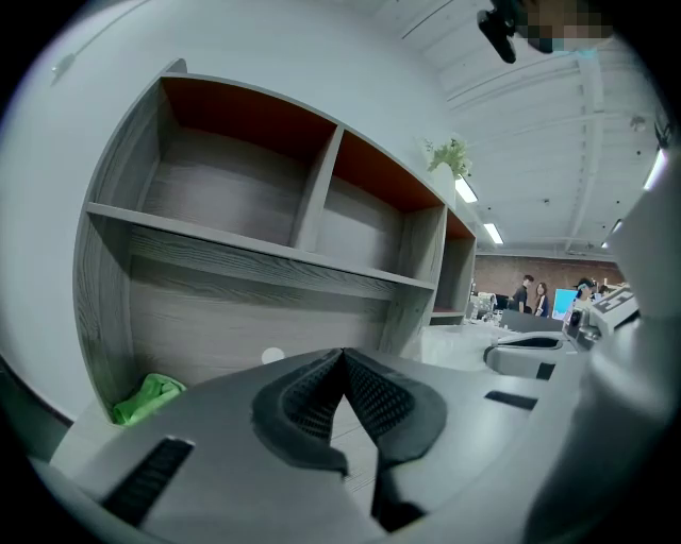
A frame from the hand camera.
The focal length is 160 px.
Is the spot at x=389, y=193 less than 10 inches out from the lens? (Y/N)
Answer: N
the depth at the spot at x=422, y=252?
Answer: 14.9 inches
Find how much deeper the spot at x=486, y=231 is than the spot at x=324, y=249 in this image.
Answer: 107.1 inches
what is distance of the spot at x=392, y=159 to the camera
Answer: 9.6 inches
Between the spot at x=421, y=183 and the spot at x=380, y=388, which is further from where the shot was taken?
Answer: The spot at x=421, y=183
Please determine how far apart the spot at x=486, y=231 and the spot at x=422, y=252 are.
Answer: 173.2 inches
